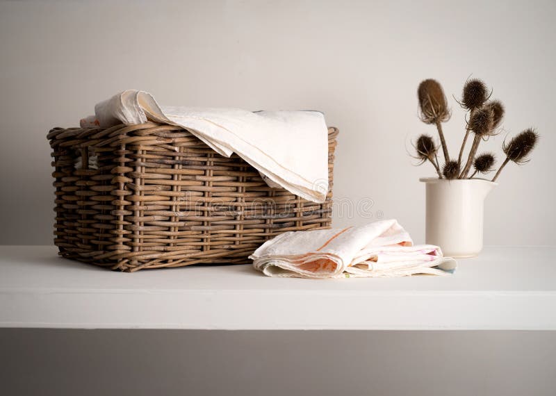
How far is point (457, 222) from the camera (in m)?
0.968
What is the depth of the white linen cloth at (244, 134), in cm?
78.6
